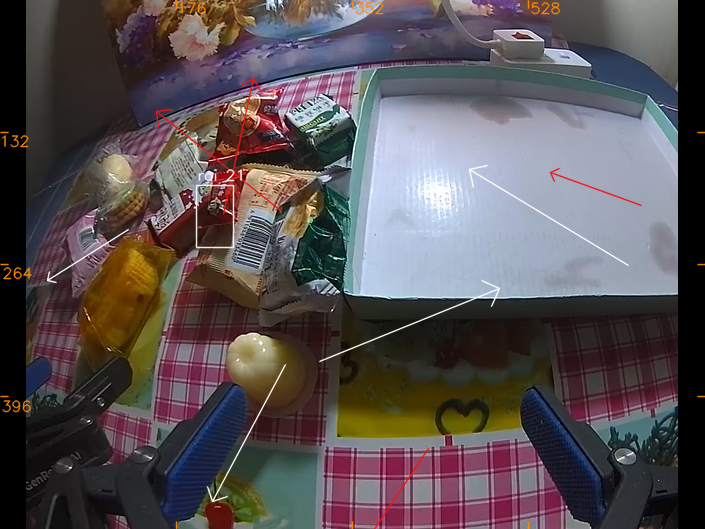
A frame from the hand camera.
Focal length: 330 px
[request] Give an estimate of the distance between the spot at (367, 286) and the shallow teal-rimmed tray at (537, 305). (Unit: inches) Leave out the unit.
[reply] 3.7
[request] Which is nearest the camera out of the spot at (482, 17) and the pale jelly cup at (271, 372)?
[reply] pale jelly cup at (271, 372)
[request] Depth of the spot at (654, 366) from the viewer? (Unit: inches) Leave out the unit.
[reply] 4.9
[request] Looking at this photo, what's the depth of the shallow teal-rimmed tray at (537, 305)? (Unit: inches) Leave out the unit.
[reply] 5.5
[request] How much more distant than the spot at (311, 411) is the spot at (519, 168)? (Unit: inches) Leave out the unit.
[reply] 2.1
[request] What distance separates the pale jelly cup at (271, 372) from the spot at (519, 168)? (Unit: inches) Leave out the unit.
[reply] 8.3
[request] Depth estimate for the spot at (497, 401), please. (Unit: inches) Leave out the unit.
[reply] 5.6
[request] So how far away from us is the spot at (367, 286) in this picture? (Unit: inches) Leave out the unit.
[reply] 7.4
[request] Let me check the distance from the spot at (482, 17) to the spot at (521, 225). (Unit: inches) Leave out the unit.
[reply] 11.0
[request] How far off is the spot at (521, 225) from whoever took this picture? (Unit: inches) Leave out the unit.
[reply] 7.4
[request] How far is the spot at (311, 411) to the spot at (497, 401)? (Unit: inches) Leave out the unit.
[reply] 3.8
